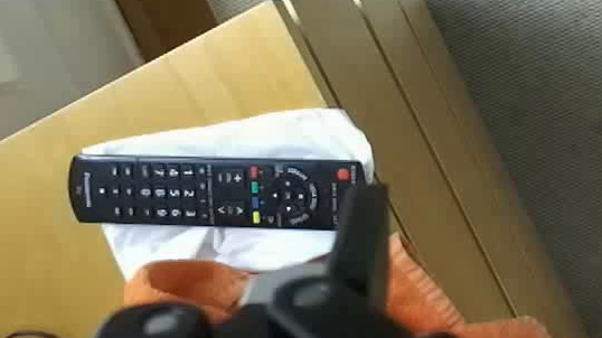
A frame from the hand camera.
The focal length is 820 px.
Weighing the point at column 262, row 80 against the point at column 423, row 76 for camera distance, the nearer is the point at column 262, row 80.
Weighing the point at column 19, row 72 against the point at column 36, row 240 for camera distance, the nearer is the point at column 36, row 240.
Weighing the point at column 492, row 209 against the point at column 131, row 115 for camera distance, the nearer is the point at column 131, row 115.
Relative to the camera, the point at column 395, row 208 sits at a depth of 635 millimeters.
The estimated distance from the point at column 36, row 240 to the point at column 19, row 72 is 574 millimeters.
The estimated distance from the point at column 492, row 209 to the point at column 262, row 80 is 545 millimeters.
